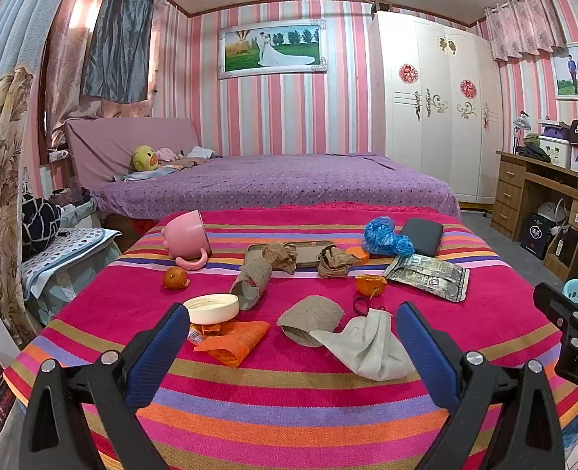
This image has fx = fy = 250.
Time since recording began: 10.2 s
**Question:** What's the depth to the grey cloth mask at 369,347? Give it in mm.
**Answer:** The grey cloth mask at 369,347 sits about 190mm away.

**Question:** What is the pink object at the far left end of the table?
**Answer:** A pink mug lying on its side

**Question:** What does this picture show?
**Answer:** A bedroom with a table covered in a colourful striped cloth, on which assorted small items are spread out, with black gripper fingers in the foreground and a bed and white wardrobe behind.

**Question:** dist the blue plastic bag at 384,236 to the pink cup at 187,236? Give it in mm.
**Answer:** Straight line: 305mm.

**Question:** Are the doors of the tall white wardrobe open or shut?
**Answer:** Shut

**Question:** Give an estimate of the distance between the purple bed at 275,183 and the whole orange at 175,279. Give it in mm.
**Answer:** I get 909mm.

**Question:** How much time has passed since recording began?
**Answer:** 10.2 s

